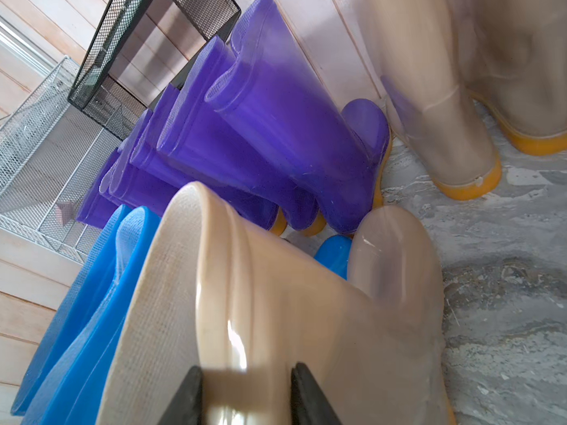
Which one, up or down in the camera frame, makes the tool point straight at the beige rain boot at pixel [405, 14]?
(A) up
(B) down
(A)
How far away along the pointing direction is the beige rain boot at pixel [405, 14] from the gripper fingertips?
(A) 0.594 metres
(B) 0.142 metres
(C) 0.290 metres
(B)
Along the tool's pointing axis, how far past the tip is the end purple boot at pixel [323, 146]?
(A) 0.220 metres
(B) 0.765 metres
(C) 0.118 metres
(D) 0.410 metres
(A)
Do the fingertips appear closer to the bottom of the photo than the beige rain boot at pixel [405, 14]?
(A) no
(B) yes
(B)
